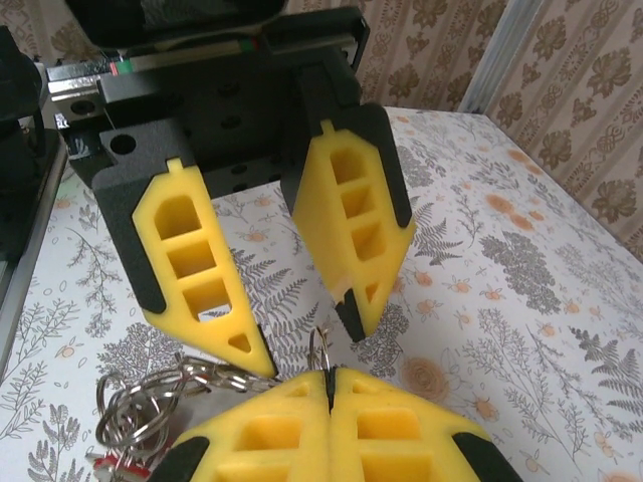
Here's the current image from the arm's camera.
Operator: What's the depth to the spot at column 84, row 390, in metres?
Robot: Roughly 0.270 metres from the viewpoint.
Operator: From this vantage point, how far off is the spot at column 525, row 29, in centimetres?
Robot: That's 73.2 centimetres.
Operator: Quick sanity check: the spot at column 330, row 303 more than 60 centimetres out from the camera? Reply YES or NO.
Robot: NO.
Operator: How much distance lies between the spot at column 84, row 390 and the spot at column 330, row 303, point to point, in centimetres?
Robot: Estimated: 20.3 centimetres.
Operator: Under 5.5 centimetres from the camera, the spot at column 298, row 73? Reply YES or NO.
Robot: NO.
